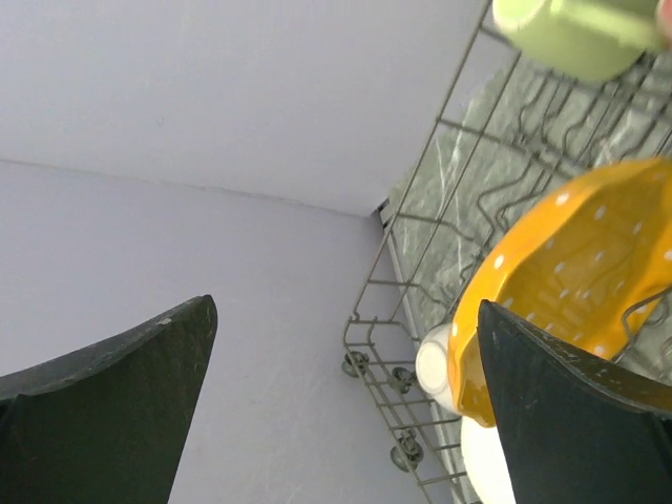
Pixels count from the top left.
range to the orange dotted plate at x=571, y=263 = 10.0 inches.
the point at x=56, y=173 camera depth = 20.1 inches.
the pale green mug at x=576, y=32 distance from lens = 12.0 inches.
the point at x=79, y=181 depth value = 20.5 inches.
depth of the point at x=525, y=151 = 17.0 inches.
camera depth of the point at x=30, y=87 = 17.0 inches.
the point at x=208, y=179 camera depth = 22.7 inches.
